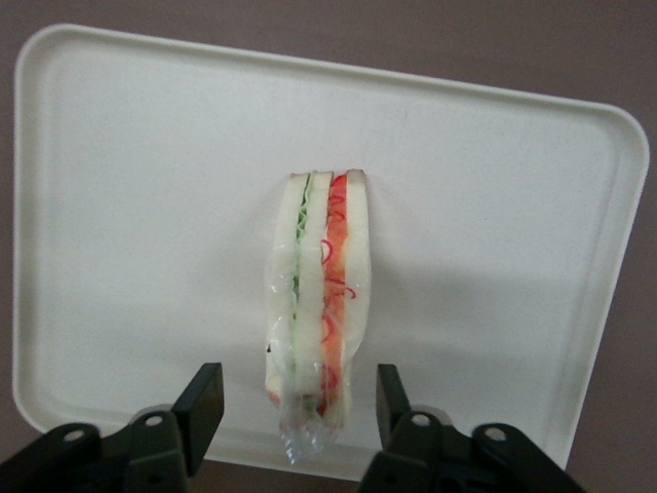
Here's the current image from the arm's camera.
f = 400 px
1. The tray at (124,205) left of the gripper? (yes/no)
yes
2. Tell me the horizontal and vertical moves to align the end effector with the narrow wedge. In centimeters, please. Positive means left and down.
[-0.5, -2.0]
3. What forward distance along the gripper's axis separates the fingertips from the tray (centimeters)?
10.2
4. Check the wrist cam and decide if the hand goes up or down to aim at the tray.
up
5. What's the z-distance of the narrow wedge from the camera (centimeters)?
18.9
